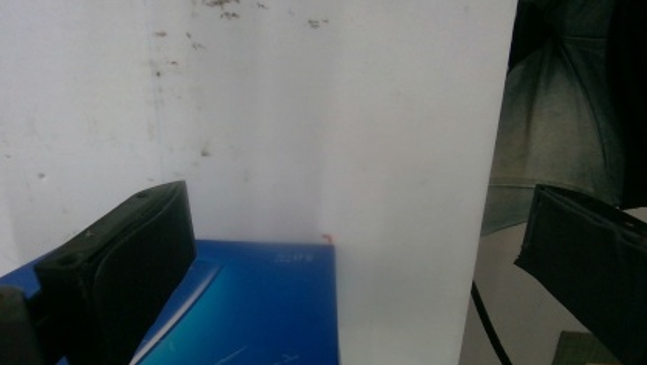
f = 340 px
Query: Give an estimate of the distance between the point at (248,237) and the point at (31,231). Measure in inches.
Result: 8.3 inches.
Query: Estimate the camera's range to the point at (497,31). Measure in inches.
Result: 10.7 inches.
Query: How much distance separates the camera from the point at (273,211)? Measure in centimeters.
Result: 31.4 centimeters.
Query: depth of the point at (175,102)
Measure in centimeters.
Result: 28.9 centimeters.
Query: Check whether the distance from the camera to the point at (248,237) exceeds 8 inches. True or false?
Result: True.
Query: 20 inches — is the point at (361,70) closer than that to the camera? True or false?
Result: True.
